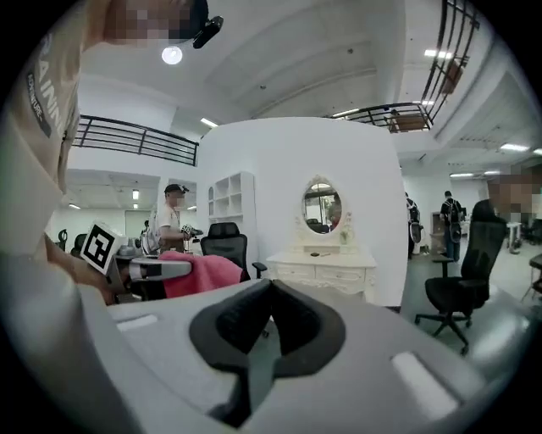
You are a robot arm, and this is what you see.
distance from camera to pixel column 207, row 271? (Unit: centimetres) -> 21.6 centimetres
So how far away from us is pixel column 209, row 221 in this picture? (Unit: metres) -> 2.381 metres
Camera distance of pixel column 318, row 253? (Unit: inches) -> 51.5 inches
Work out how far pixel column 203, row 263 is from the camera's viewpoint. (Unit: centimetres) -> 21.7 centimetres
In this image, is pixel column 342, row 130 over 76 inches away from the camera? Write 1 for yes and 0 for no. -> 0
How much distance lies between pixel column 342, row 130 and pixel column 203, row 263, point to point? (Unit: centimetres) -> 182.1 centimetres
